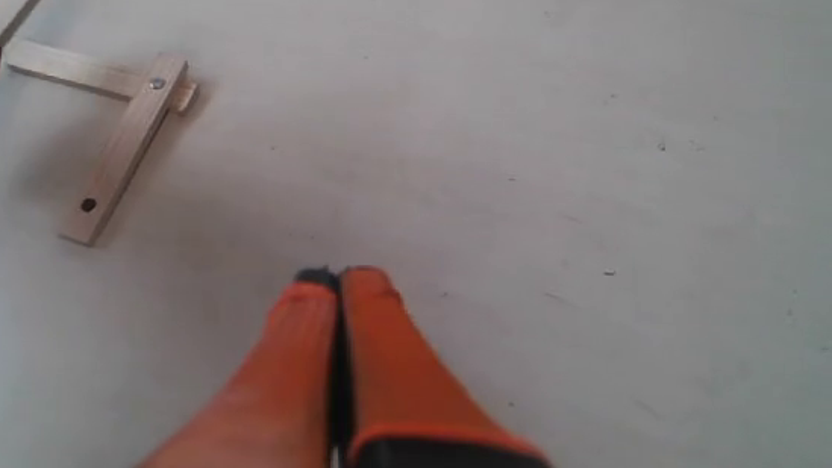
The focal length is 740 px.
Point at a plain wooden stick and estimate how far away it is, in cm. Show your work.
Position in the image: (143, 117)
Endpoints: (75, 240), (178, 56)
Apparent size = sqrt((178 - 75)^2 + (240 - 56)^2) = 211 px
Real size ≈ 11.0 cm
Depth = focal length * real size / apparent size = 740 * 11.0 / 211 = 38.6 cm
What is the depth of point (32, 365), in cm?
32.7
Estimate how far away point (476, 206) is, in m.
0.364
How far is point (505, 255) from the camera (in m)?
0.350
